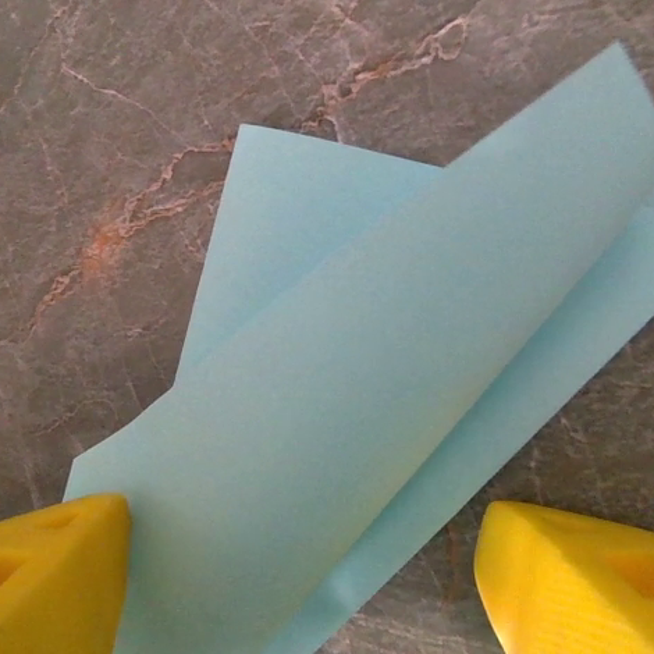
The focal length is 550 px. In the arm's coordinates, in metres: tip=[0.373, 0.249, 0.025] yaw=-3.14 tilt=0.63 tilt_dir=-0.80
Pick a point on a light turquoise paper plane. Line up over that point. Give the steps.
Light turquoise paper plane: at (375, 288)
Spot straight below the gripper: (312, 520)
Gap right in the picture: about 0.011 m
Gap up in the picture: about 0.040 m
Picture right, in the arm's axes = (cos(yaw), sin(yaw)) = (cos(-3.14), sin(-3.14)) = (-1.000, -0.002)
Picture up, in the arm's axes = (-sin(yaw), cos(yaw)) = (0.002, -1.000)
Move = gap right * picture right + gap up * picture up = 0.011 * (-1.000, -0.002) + 0.040 * (0.002, -1.000) = (-0.011, -0.040) m
Target = tip + move = (0.373, 0.249) + (-0.011, -0.040) = (0.362, 0.209) m
Distance to move = sqrt((-0.011)^2 + (-0.040)^2) = 0.041 m
Lined up to begin with (within 0.02 m)? 0.041 >= 0.02, so no
